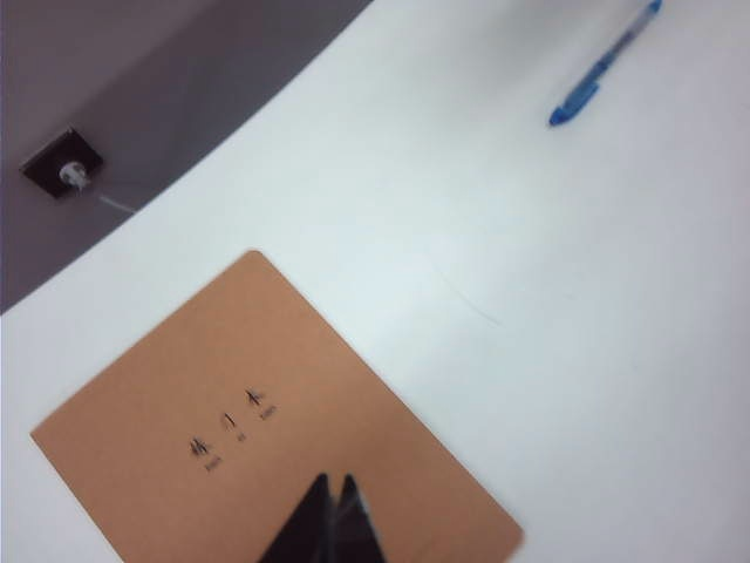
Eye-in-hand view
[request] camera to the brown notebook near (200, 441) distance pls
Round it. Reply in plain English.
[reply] Roughly 33 cm.
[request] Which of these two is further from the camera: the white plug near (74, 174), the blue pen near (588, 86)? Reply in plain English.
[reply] The white plug is farther.
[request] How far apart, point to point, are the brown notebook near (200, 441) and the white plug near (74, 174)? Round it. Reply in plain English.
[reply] Just about 59 cm.
